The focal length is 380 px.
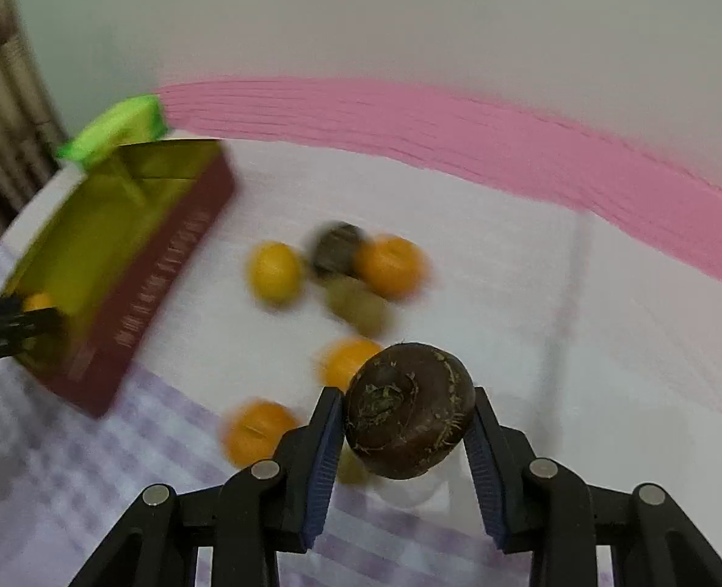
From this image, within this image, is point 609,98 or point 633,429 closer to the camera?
point 633,429

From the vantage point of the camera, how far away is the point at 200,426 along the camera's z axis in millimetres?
196

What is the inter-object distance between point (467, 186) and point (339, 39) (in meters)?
0.27

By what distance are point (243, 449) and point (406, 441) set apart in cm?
9.8

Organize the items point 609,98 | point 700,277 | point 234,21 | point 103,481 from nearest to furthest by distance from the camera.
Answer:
point 103,481 → point 700,277 → point 609,98 → point 234,21

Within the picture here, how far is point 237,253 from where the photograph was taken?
27.4cm

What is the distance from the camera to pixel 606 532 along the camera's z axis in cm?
5.5

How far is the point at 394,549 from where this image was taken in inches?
5.91

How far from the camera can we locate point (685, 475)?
5.41 inches

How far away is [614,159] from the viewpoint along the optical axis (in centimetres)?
29.5

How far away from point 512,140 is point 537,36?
119 millimetres

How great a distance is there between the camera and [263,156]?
1.145 feet

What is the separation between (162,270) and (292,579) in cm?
21.3

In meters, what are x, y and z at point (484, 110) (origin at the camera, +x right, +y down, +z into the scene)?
(0.127, -0.196, 0.352)

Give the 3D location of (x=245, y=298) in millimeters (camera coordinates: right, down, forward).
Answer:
(-78, 3, 247)

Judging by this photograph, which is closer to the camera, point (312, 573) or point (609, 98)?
point (312, 573)

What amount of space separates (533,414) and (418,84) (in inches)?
14.75

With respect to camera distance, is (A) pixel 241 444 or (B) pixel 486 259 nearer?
(A) pixel 241 444

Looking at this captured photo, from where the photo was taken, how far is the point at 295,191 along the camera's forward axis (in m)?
0.31

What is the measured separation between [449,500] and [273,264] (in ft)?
0.54

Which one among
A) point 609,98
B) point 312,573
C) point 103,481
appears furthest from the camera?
point 609,98

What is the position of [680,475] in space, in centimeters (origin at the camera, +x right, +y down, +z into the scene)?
(18.0, 10.6, 13.9)

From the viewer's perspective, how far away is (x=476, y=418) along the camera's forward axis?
0.315 feet
